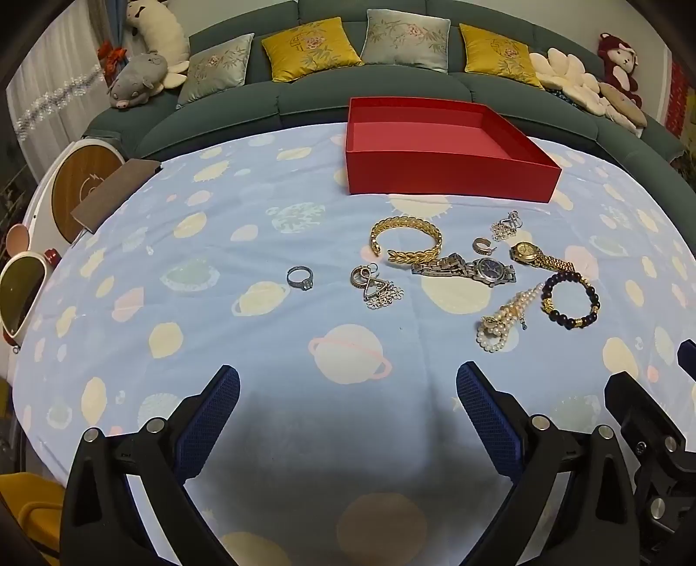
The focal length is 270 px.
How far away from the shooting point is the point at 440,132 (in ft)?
1.185

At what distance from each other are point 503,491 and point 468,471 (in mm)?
27

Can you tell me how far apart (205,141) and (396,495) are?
1167mm

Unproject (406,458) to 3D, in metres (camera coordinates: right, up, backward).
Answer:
(0.030, -0.089, -0.123)

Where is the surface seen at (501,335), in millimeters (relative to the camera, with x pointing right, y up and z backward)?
(102, -28, -160)

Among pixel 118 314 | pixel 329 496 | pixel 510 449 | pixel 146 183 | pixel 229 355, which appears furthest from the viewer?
pixel 146 183

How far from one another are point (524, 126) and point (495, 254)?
0.975 meters

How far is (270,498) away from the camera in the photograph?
112 mm

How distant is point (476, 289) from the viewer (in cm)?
18.3

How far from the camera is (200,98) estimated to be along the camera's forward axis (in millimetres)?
933

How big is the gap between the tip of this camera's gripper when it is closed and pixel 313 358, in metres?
0.039

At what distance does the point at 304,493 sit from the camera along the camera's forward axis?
0.375 feet

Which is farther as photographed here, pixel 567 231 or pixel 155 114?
pixel 155 114

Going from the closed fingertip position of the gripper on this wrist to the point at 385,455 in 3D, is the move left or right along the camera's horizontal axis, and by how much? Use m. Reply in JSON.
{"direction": "right", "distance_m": 0.019}

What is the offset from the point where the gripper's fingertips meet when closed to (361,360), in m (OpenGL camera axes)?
(0.007, -0.006, -0.030)

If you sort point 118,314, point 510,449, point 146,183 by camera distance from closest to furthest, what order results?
1. point 510,449
2. point 118,314
3. point 146,183

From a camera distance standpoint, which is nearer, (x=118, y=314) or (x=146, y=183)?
(x=118, y=314)

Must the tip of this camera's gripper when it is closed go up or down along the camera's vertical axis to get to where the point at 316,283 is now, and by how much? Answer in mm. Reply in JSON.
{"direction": "up", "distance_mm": 42}

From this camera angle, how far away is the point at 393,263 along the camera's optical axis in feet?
0.670

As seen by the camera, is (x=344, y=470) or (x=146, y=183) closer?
(x=344, y=470)

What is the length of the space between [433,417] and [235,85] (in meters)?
1.439

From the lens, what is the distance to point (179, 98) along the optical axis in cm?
92.8

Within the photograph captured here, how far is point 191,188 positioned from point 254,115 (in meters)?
0.685

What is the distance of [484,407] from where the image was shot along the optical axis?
0.083 m

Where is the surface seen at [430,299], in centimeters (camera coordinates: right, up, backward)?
(5.7, -0.5, -18.2)

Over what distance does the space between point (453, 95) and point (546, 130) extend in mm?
419

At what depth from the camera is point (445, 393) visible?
0.467ft
